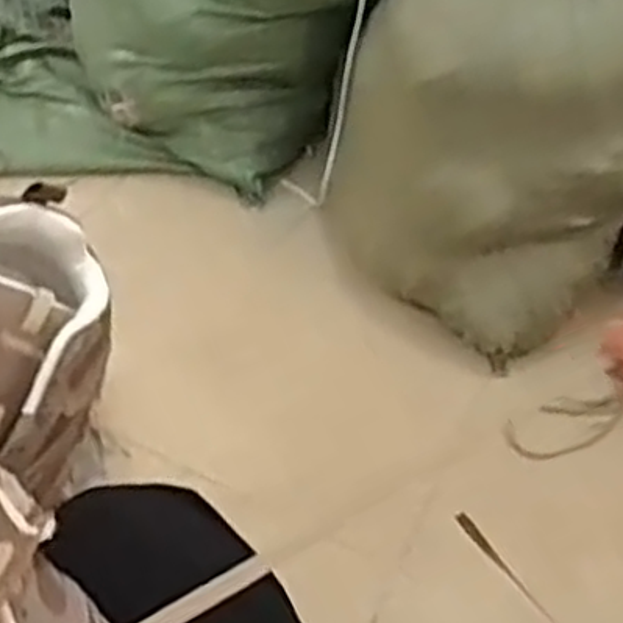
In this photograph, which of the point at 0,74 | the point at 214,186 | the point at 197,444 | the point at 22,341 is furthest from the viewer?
the point at 0,74

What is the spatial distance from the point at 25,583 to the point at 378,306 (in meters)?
0.885

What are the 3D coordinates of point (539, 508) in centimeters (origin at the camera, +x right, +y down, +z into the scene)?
(23.3, 19.8, 107.8)

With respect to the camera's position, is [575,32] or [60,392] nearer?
[60,392]

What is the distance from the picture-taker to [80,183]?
4.800 ft

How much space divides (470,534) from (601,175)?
41.0cm

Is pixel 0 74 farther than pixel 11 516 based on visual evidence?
Yes

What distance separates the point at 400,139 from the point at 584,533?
466 mm

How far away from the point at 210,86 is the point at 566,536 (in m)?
0.744

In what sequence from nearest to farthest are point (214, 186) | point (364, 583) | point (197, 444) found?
point (364, 583) → point (197, 444) → point (214, 186)

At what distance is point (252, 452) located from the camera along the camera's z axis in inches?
44.52

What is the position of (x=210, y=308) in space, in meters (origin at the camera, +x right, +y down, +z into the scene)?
(-0.117, -0.005, 1.150)

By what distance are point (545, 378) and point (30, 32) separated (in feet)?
3.521

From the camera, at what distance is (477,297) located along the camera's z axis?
118.8 cm

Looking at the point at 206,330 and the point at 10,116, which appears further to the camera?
the point at 10,116

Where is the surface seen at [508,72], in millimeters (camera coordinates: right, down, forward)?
(215, -261, 1075)

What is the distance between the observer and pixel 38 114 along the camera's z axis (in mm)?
1495

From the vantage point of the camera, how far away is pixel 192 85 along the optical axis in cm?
138.0

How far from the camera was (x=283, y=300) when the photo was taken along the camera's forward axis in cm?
119.1

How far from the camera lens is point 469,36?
108.9cm

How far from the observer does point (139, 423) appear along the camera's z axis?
3.723ft

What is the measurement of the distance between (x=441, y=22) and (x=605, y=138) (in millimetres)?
219

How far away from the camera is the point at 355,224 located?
1280mm
